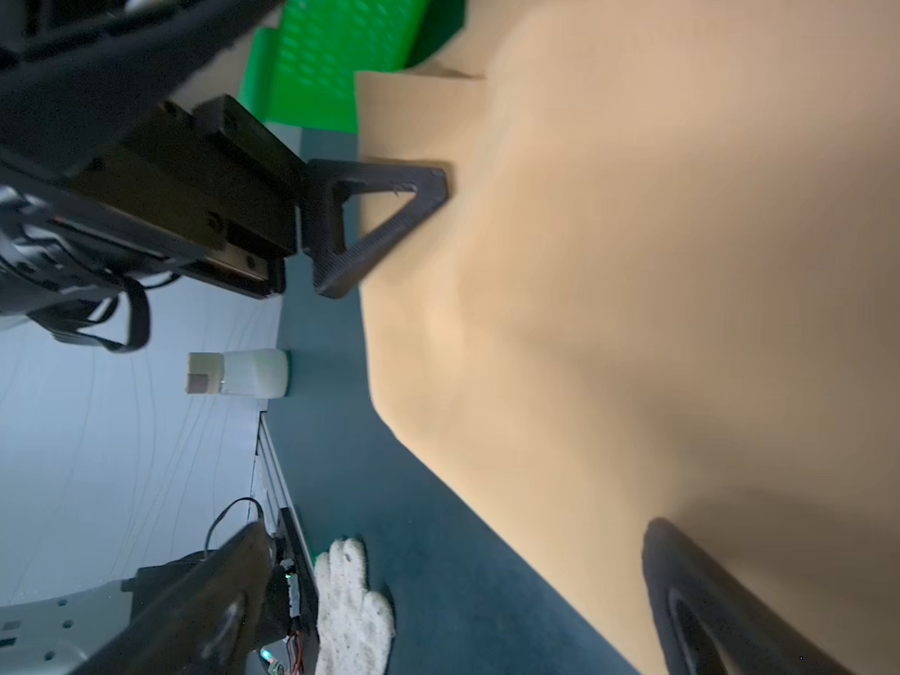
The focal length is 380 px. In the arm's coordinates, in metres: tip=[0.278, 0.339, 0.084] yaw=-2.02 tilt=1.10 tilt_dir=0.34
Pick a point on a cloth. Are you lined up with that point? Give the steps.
Cloth: at (673, 322)
Spot straight below the gripper: (583, 510)
Error right in the picture ≈ 0.038 m
Error up in the picture ≈ 0.052 m
Picture right, in the arm's axes = (cos(yaw), sin(yaw)) = (cos(-2.02), sin(-2.02)) = (-0.434, -0.901)
Picture up, in the arm's axes = (-sin(yaw), cos(yaw)) = (0.901, -0.434)
Move = error right × picture right + error up × picture up = 0.038 × (-0.434, -0.901) + 0.052 × (0.901, -0.434) = (0.030, -0.057) m
Goal = tip + move = (0.278, 0.339) + (0.030, -0.057) = (0.308, 0.282) m
Length of the move = √(0.030² + (-0.057)²) = 0.064 m
Lined up (within 0.02 m)? 0.064 ≥ 0.02, so no
